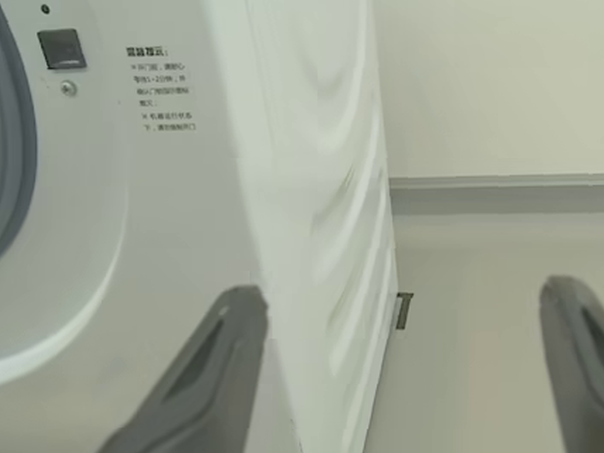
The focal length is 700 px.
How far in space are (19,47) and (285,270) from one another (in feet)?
0.647

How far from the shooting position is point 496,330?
845 mm

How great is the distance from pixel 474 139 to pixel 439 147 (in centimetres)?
5.4

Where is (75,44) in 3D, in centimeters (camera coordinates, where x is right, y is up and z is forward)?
(-11.9, 9.7, 39.2)

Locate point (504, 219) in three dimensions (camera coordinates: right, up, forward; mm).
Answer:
(318, 10, 1077)

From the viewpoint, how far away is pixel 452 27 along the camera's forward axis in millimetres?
946

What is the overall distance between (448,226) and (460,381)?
35.8 centimetres

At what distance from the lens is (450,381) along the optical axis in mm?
782

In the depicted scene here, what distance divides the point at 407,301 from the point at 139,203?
57.5cm

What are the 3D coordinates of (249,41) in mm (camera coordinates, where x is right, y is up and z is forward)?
(-28, 101, 392)

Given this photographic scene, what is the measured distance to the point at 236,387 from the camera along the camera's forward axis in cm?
9.8

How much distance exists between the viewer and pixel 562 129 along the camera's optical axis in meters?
0.987

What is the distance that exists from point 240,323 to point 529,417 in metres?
0.688

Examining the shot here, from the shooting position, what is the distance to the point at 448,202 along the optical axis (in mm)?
1155

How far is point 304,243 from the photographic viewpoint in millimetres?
493

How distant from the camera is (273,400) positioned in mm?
474

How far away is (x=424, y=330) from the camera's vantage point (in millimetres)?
869
